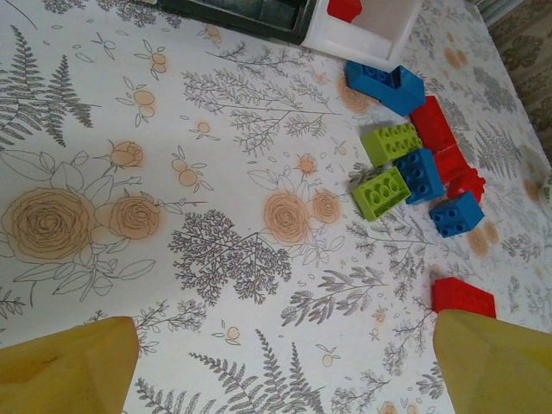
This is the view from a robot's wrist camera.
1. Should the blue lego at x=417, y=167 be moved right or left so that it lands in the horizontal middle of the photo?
left
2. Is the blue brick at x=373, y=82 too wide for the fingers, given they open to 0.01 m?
yep
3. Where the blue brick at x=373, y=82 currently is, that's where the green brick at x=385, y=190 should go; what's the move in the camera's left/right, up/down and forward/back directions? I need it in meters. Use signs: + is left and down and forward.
+0.000, -0.114, +0.039
